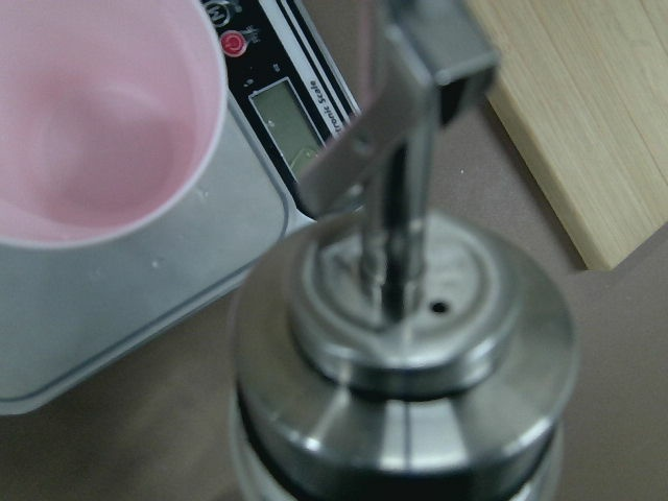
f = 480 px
[request] Is the point at column 212, row 66 at a shallower depth than the point at column 233, row 46? Answer yes or no.
[reply] Yes.
[request] How far from the camera would you say the point at column 347, row 357 is in inches? Just the number.
[reply] 3.9
[request] How far from the point at column 550, row 340 is the point at column 212, row 66 in inches? Just the number.
[reply] 4.1
[request] What is the distance between the camera and the point at column 89, row 198 in inches? Just the number.
[reply] 7.2
[request] Tell me which of the point at column 622, row 173 and the point at column 550, row 340 sits nearer to the lens.
[reply] point at column 550, row 340
[request] How much is the distance from the point at column 622, row 173 to the point at column 133, row 145 in inches? Just the number.
[reply] 10.3
[request] The point at column 133, row 145 — depth in inches? Just the number.
[reply] 7.4
